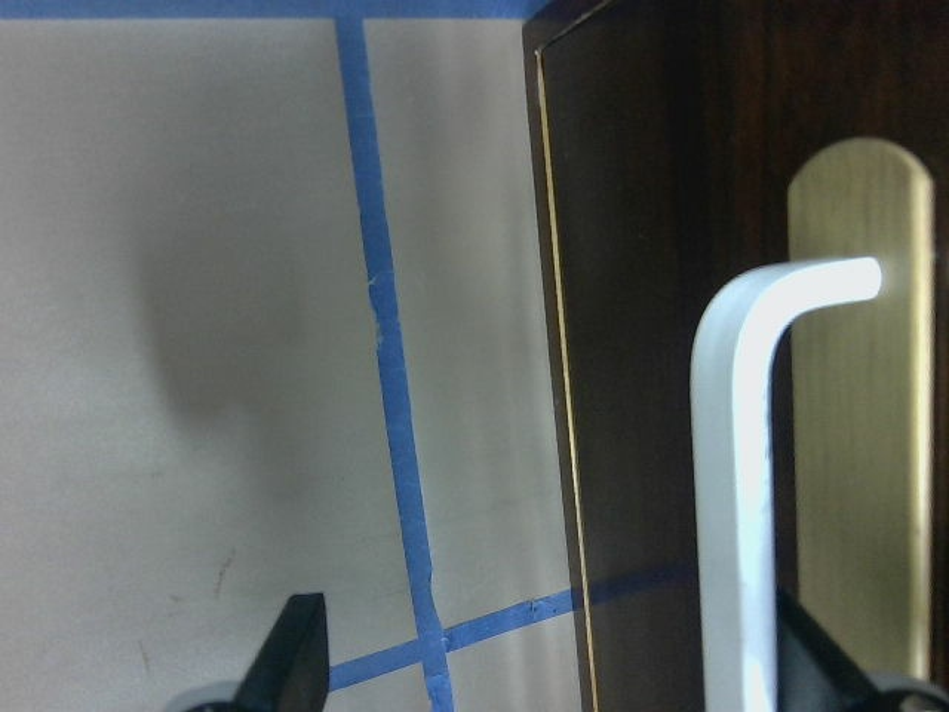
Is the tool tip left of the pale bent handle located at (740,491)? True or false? True.
